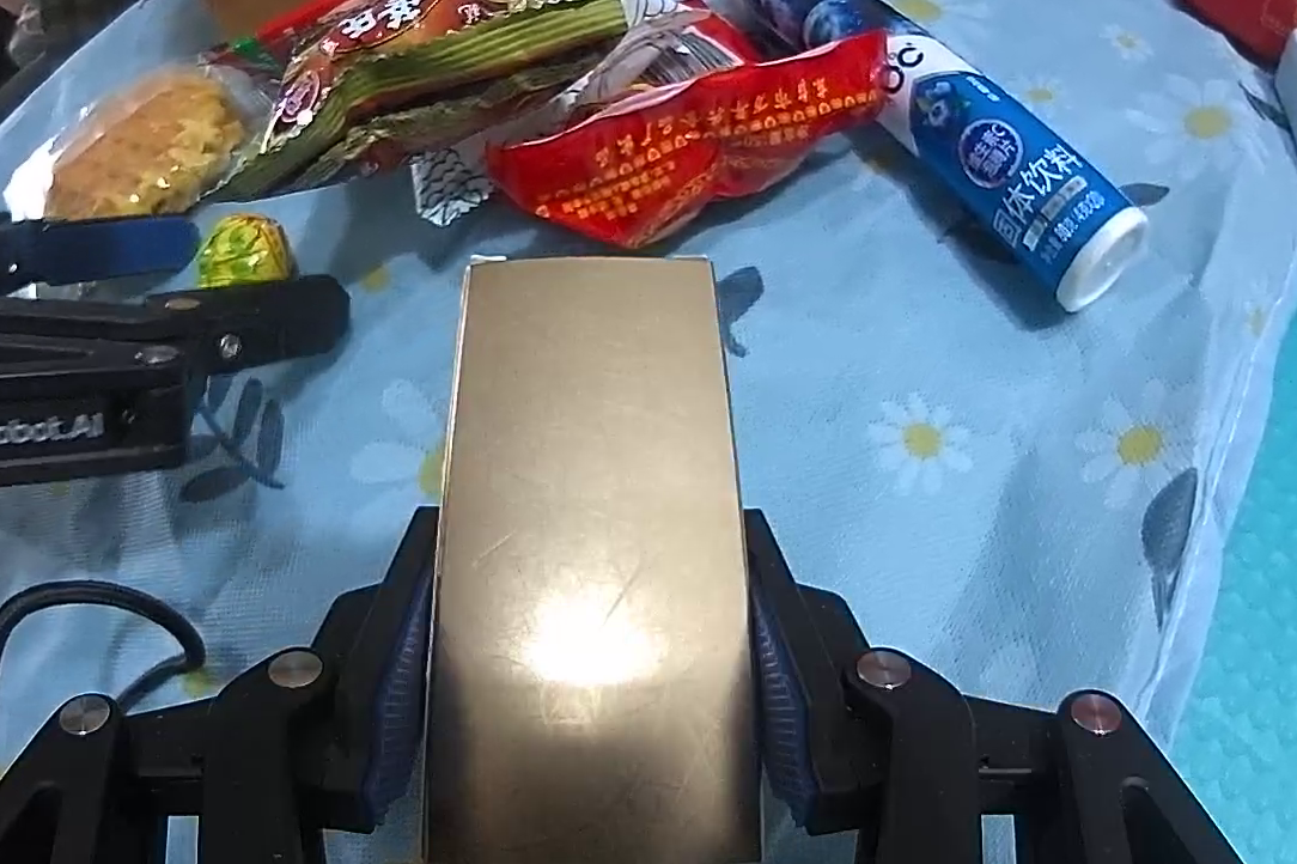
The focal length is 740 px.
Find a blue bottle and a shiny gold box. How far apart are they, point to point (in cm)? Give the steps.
Blue bottle: at (966, 123), depth ~ 14.5 cm
Shiny gold box: at (595, 545), depth ~ 9.8 cm
Offset in the image plane ~ 11.2 cm
Depth offset = 14.5 - 9.8 = 4.7 cm
Total distance = sqrt(offset in the image plane**2 + depth offset**2) = sqrt(11.2**2 + 4.7**2) = 12.1 cm
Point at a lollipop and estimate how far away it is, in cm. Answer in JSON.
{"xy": [244, 249], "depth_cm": 17.6}
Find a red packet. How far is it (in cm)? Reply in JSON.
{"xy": [702, 147], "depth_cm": 15.2}
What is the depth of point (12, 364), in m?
0.090
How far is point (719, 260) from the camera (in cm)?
17.0
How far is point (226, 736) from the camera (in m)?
0.062
